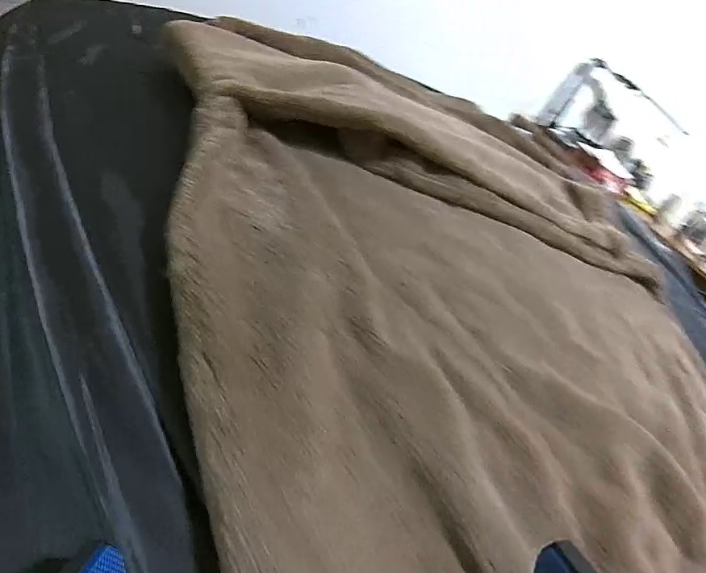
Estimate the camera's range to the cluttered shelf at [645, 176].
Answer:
230.7 centimeters.
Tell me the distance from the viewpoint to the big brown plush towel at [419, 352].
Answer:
It's roughly 20.5 centimeters from the lens.
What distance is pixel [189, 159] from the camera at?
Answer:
Looks like 24.5 centimeters.
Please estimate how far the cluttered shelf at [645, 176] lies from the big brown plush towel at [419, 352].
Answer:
It comes to 271.4 centimeters.
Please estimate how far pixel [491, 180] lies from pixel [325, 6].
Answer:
I'd say 158.3 centimeters.
